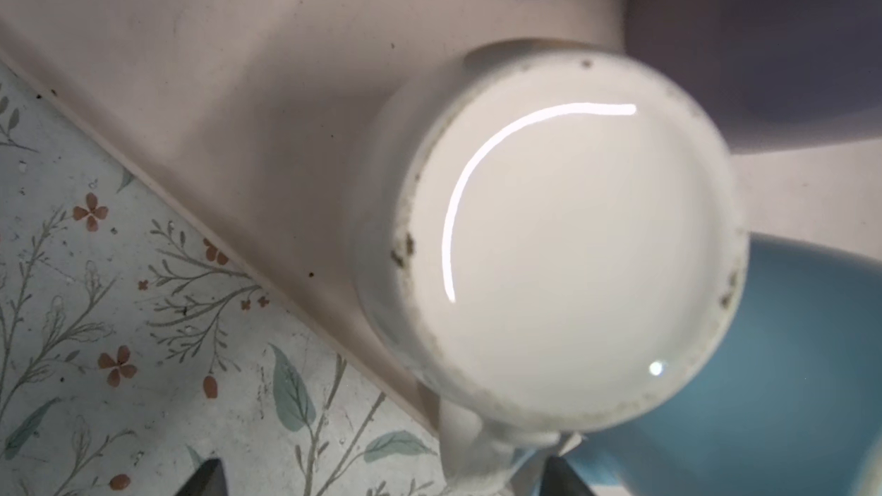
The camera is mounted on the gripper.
Question: Along the image's horizontal, which way should someone push the upright blue mug at (804, 413) to move it toward the white mug at (567, 246), right or left?
Answer: Left

Question: If you index the photo as a matrix with rows counted from the top, does the upright blue mug at (804, 413) sit in an earlier row than the white mug at (567, 246)?
Answer: No

Question: To move the view from the white mug at (567, 246) over to the upright blue mug at (804, 413), should the camera pan right or left?
Answer: Right

Question: If you crop this photo a little at a time from the top edge, which of the white mug at (567, 246) or the upright blue mug at (804, 413) gets cut off first?
Answer: The white mug

